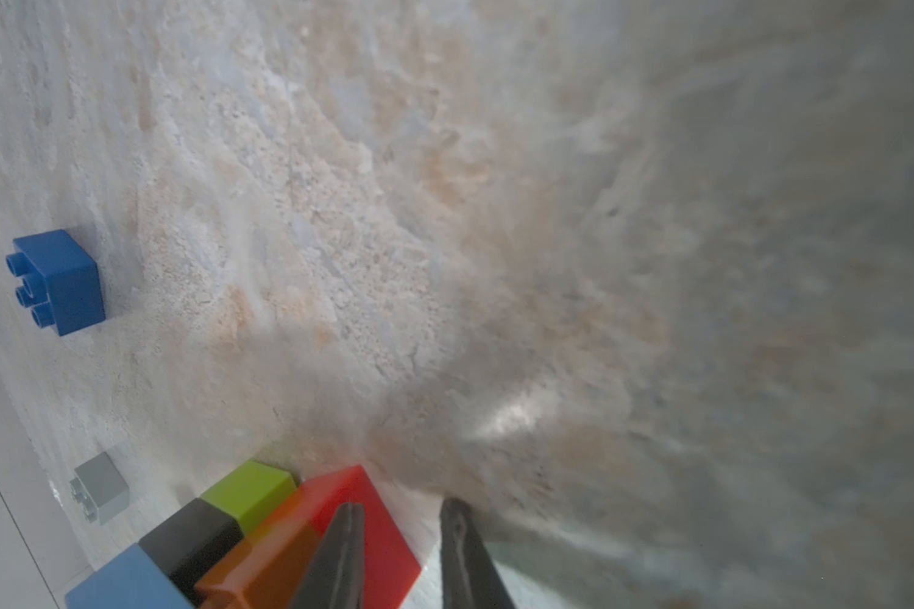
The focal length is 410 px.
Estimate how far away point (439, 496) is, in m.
0.10
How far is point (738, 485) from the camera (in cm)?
5.9
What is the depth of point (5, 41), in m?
0.17
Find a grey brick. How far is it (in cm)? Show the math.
Position in the image: (99, 486)
Edge pixels: (83, 463), (115, 515)
Size in pixels = sqrt((115 - 83)^2 + (515 - 463)^2) = 61 px
Real size: about 4.0 cm
Depth = focal length * real size / size in pixels = 410 * 4.0 / 61 = 26.9 cm
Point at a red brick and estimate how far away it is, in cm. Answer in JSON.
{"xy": [389, 524], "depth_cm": 11.1}
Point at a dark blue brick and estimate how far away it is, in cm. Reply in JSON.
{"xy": [56, 284], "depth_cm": 17.8}
